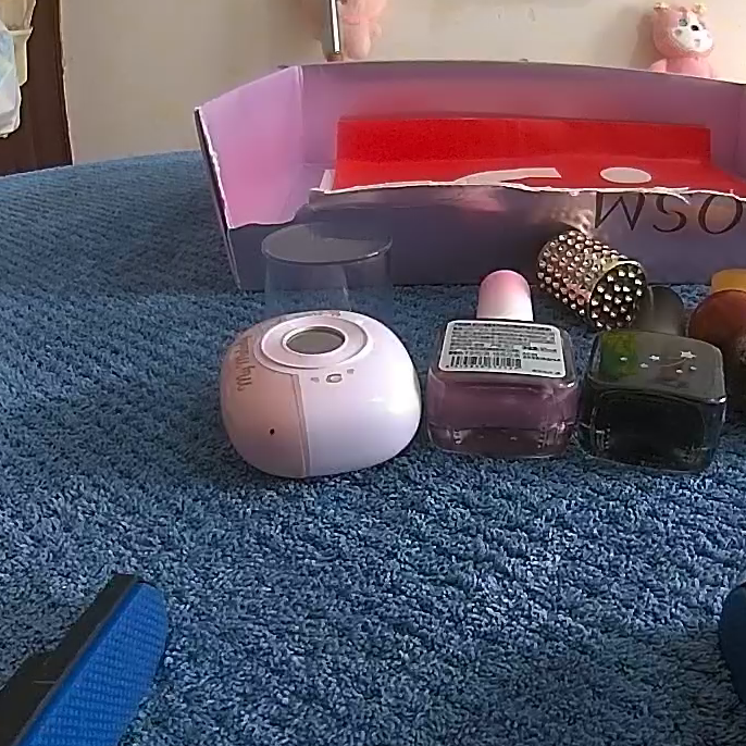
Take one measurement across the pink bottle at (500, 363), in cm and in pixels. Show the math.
Actual span: about 3.2 cm
Edges: (435, 358), (576, 369)
Apparent span = sqrt((576 - 435)^2 + (369 - 358)^2) = 141 px
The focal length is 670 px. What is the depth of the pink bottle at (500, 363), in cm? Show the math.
Distance = focal length * actual span / apparent span = 670 * 3.2 / 141 = 15.2 cm
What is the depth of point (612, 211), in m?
0.216
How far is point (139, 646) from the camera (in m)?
0.094
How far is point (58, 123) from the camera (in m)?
1.247
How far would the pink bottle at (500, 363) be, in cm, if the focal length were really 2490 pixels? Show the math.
Distance = focal length * actual span / apparent span = 2490 * 3.2 / 141 = 56.5 cm
